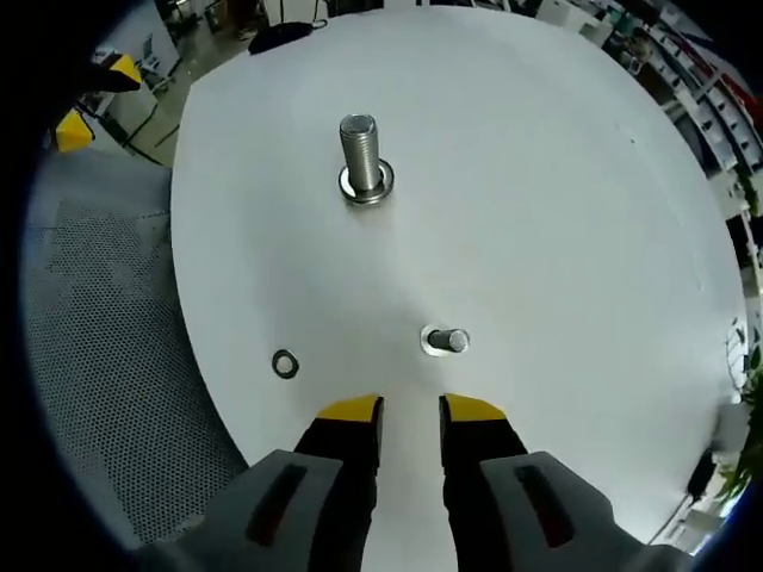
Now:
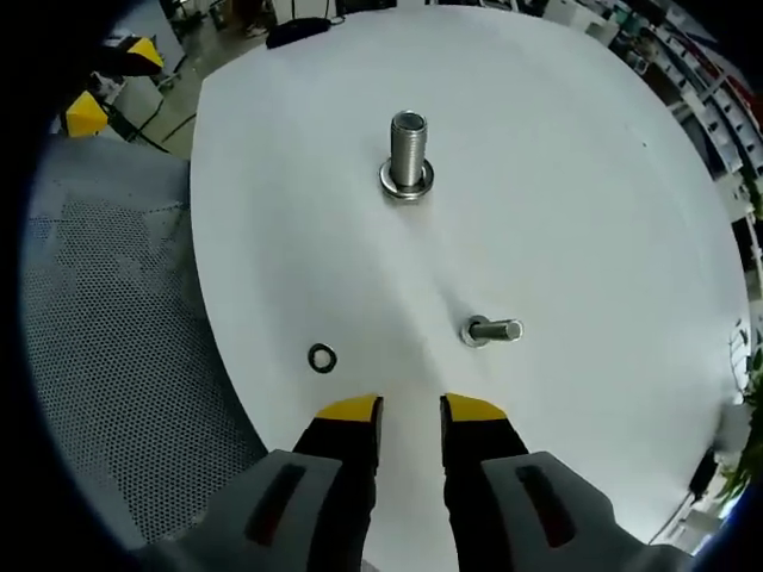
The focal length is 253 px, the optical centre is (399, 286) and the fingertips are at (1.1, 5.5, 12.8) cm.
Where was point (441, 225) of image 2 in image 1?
[405, 229]
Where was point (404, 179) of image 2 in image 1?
[362, 183]
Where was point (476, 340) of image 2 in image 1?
[436, 348]
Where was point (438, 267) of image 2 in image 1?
[399, 272]
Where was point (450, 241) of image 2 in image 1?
[412, 245]
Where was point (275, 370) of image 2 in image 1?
[245, 374]
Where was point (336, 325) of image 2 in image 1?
[301, 330]
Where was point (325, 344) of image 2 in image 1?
[288, 350]
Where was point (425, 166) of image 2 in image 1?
[384, 168]
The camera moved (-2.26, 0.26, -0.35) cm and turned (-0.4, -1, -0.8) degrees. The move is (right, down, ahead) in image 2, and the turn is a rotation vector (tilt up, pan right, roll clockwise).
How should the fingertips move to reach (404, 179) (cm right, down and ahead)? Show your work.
In image 1: (362, 183)
Lens distortion: too large to triangulate
Depth by eye ≈ 14.9 cm
Right of the camera ≈ 0.3 cm
Down from the camera ≈ -6.7 cm
From the fingertips = (right, down, depth) - fingertips = (0.3, -6.7, 14.9) - (1.1, 5.5, 12.8) = (-0.8, -12.2, 2.1) cm
Would the fingertips close on that exact spot? no
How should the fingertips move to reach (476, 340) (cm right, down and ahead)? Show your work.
In image 1: (436, 348)
Lens distortion: small
With the camera's turn undone = (436, 348) rotated by (0.4, 1, 0.8) degrees = (440, 347)
Disparity in x = 440 - 476 = -36 px
Pixels from centre = 440 - 399 = 41 px
Depth = (focal length * move right - pixels from centre * move ahead) / disparity = (253 * (-2.26) - 41 * (-0.35)) / (-36) = (-571.78 - (-14.35)) / (-36) = -557.43 / (-36) = 15.5 cm
Right of the camera ≈ 4.9 cm
Down from the camera ≈ 3.5 cm
From the fingertips = (right, down, depth) - fingertips = (4.9, 3.5, 15.5) - (1.1, 5.5, 12.8) = (3.8, -2.0, 2.7) cm
Would the fingertips close on that exact spot? no
